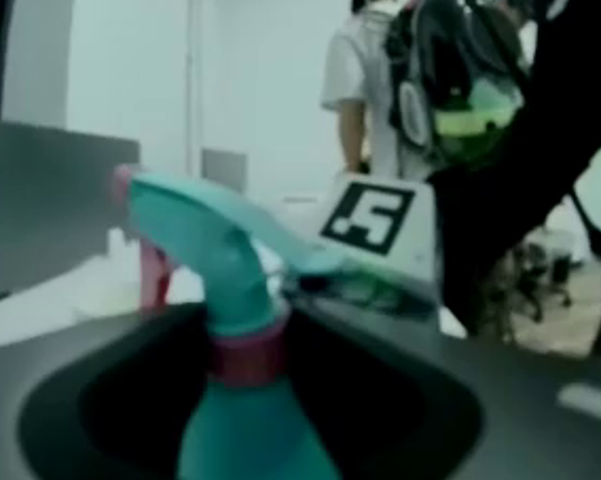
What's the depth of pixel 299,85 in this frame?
1890 mm.
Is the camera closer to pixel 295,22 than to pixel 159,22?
No.
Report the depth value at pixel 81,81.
625 mm.
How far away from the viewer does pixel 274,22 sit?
1766 mm.
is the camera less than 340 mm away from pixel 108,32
No.
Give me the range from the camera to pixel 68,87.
581 mm.
